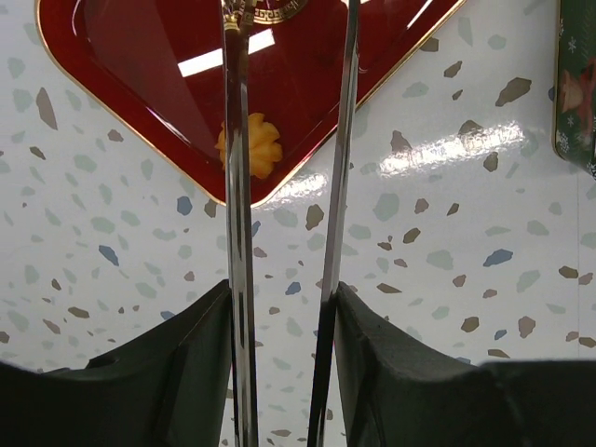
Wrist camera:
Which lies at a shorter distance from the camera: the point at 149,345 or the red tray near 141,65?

point at 149,345

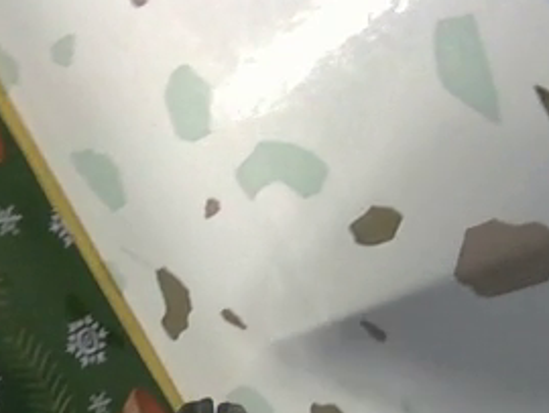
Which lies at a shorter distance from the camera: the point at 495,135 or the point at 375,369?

point at 495,135

